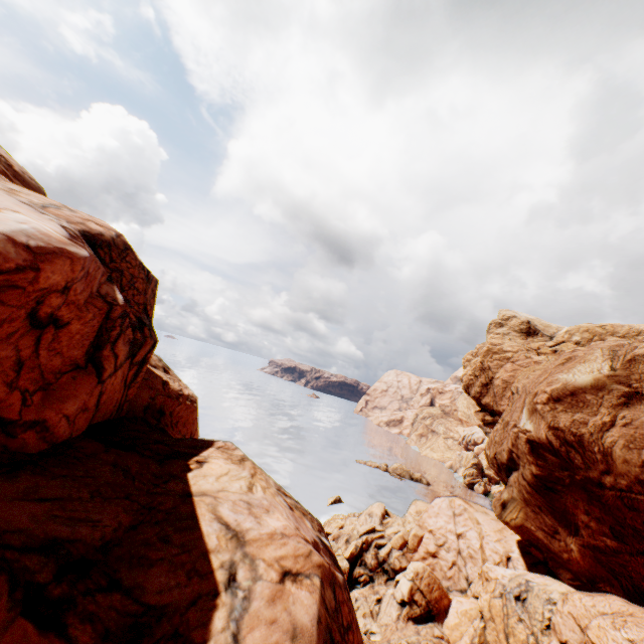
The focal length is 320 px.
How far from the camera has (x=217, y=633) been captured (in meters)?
6.49

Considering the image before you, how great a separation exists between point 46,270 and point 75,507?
18.2 feet

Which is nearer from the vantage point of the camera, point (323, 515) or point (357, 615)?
point (357, 615)

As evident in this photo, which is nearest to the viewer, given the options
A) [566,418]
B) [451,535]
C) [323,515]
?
[566,418]

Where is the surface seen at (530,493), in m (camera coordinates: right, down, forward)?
(14.17, 11.65, 21.86)

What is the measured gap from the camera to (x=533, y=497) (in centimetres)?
2175

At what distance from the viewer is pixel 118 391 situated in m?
13.4

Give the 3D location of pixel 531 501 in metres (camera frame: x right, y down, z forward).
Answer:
(14.35, 12.29, 22.03)

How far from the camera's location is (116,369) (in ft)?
40.0

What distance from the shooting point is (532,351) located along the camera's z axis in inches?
2320

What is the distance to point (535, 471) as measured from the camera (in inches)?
808

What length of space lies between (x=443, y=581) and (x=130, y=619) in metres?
33.2

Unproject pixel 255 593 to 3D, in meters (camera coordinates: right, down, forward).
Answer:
(-1.54, 6.24, 7.41)

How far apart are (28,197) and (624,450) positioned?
97.6ft

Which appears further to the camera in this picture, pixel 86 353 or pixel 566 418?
pixel 566 418

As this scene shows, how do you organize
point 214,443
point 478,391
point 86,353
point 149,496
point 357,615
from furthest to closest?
point 478,391, point 357,615, point 214,443, point 86,353, point 149,496

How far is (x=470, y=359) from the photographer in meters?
67.1

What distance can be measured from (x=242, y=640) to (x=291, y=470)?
56809mm

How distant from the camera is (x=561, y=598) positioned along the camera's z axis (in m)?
19.7

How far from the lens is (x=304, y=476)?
57969mm

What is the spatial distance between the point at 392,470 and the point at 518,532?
54.5 metres

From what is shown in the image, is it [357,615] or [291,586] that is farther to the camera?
[357,615]

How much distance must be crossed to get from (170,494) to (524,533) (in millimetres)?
25194
